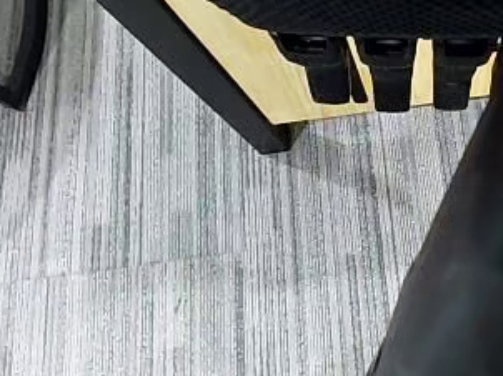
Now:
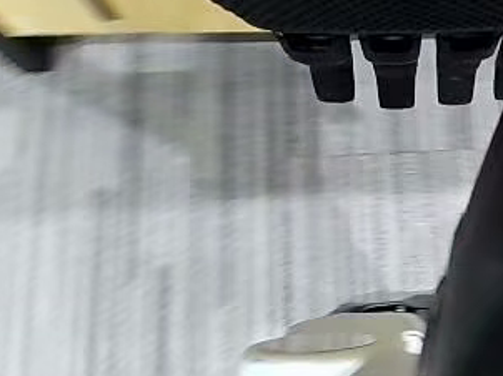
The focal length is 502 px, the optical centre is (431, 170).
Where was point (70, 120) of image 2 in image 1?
[314, 193]
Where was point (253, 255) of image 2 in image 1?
hidden
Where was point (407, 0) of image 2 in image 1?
on the gripper
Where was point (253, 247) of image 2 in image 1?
hidden
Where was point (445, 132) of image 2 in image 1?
out of view
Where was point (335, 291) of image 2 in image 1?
out of view
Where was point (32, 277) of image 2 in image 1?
[301, 343]
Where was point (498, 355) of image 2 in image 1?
on the gripper
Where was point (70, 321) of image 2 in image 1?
out of view
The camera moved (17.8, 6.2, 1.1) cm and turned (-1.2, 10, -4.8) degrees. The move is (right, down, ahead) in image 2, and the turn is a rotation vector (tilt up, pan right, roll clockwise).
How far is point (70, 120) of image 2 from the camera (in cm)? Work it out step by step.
Same point in image 1: (314, 193)
Lens distortion: small
Without the rotation = (314, 193) rotated by (1.2, -10, 4.8) degrees = (216, 169)
Shift in x = 216 - 70 = 146 px
Pixels from centre = 216 - 431 = -215 px
Depth = (focal length * move right - pixels from centre * move ahead) / shift = (502 * 17.8 - (-215) * 1.1) / 146 = (8935.6 - (-236.5)) / 146 = 9172.1 / 146 = 62.8 cm
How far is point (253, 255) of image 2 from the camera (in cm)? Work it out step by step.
Same point in image 1: hidden, so can't triangulate
Depth ~ 60.8 cm
